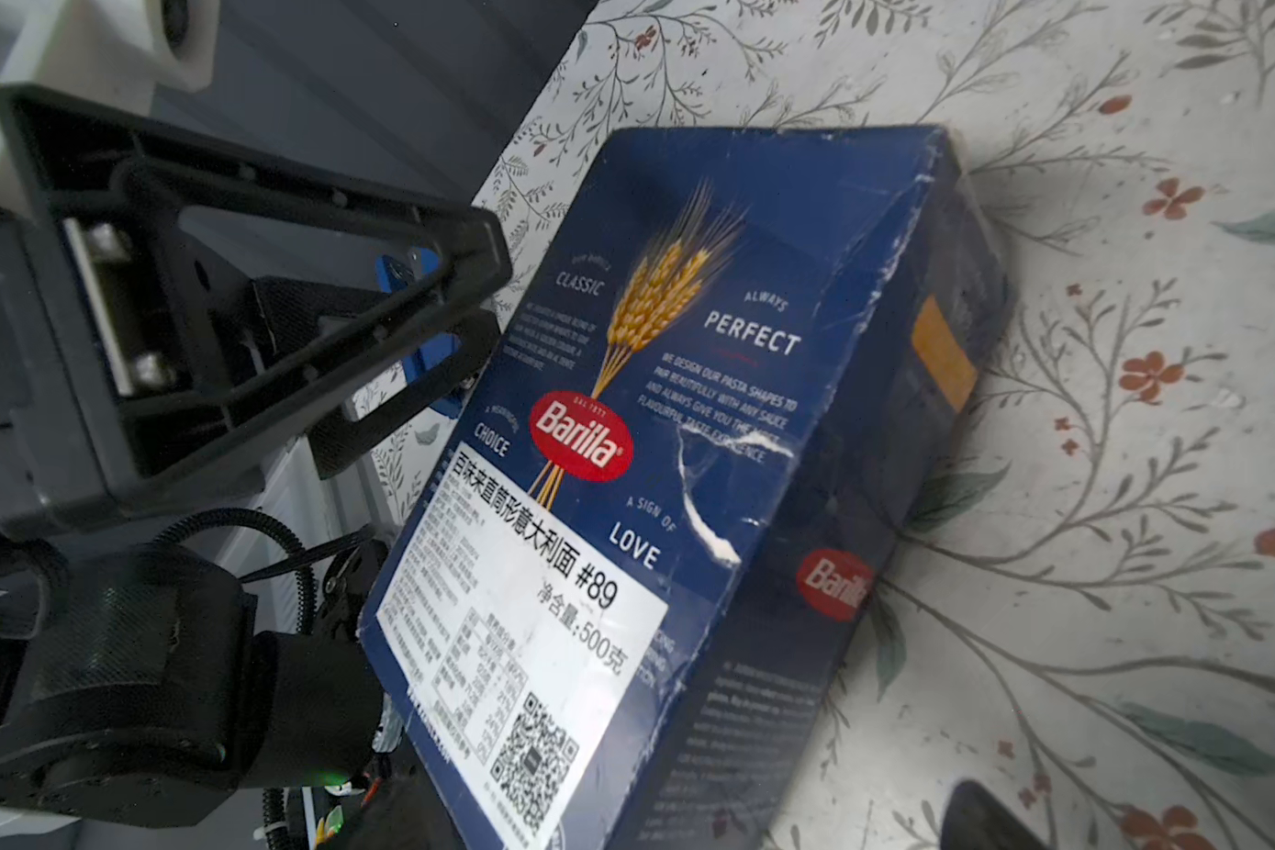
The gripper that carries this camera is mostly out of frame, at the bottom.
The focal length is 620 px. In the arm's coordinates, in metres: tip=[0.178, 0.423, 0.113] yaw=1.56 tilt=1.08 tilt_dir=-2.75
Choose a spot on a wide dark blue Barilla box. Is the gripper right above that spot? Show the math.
Wide dark blue Barilla box: pixel (673, 499)
Going straight down, the gripper lands at: (895, 808)
Offset right in the image ≈ -0.019 m
Offset up in the image ≈ 0.063 m
Image right, in the arm's axes = (cos(yaw), sin(yaw)) = (cos(1.56), sin(1.56)) = (0.011, 1.000)
Image up, in the arm's axes = (-sin(yaw), cos(yaw)) = (-1.000, 0.011)
Move = offset right × image right + offset up × image up = -0.019 × (0.011, 1.000) + 0.063 × (-1.000, 0.011) = (-0.063, -0.018) m
Goal = tip + move = (0.178, 0.423) + (-0.063, -0.018) = (0.115, 0.405) m
Distance to move = √((-0.063)² + (-0.018)²) = 0.066 m
Lined up (within 0.02 m)? 0.066 ≥ 0.02, so no
